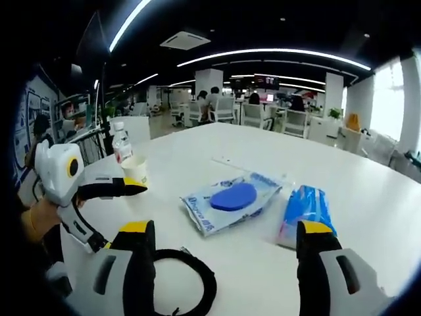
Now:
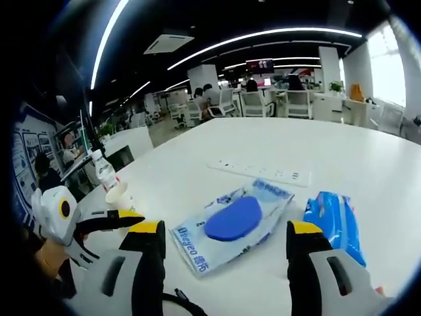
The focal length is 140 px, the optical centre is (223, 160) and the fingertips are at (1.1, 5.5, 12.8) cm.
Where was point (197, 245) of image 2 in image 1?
[203, 212]
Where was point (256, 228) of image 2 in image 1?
[252, 204]
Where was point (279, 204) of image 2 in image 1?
[270, 191]
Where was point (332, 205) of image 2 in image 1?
[310, 195]
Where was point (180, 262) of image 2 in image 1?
[189, 224]
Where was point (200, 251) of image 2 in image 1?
[206, 217]
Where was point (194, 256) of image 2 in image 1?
[201, 219]
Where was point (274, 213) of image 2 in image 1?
[266, 196]
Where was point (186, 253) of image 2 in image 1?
[195, 216]
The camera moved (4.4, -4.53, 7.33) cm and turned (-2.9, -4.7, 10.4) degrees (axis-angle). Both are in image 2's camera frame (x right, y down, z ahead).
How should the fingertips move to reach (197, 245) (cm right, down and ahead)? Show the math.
In image 1: (203, 212)
Lens distortion: too large to triangulate
Depth by eye ~ 19.4 cm
Right of the camera ~ -4.3 cm
Down from the camera ~ 13.8 cm
Offset = (right, down, depth) - fingertips = (-4.3, 13.8, 19.4) - (1.1, 5.5, 12.8) = (-5.4, 8.3, 6.6) cm
Between the fingers? no
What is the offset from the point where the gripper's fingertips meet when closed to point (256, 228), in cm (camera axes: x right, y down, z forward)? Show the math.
In image 1: (252, 204)
Lens distortion: too large to triangulate
Depth by eye ~ 19.9 cm
Right of the camera ~ 5.2 cm
Down from the camera ~ 10.7 cm
Offset = (right, down, depth) - fingertips = (5.2, 10.7, 19.9) - (1.1, 5.5, 12.8) = (4.1, 5.2, 7.1) cm
Between the fingers? no
